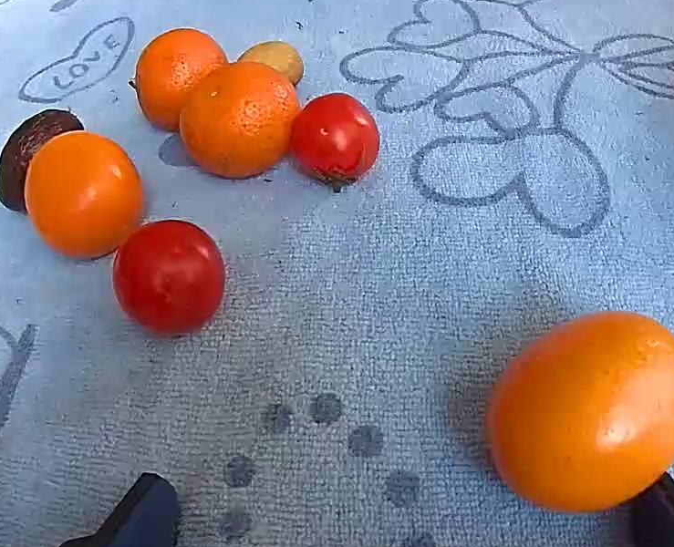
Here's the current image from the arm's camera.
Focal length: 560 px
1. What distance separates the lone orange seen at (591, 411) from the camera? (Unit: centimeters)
approx. 8.3 centimeters
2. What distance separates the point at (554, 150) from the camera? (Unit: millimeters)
approx. 168 millimeters
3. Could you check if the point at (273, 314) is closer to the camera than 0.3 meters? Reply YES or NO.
YES
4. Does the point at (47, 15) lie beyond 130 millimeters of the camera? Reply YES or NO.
YES
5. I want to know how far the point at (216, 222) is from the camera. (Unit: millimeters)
approx. 166 millimeters
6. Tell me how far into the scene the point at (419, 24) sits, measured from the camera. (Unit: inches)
approx. 9.2 inches
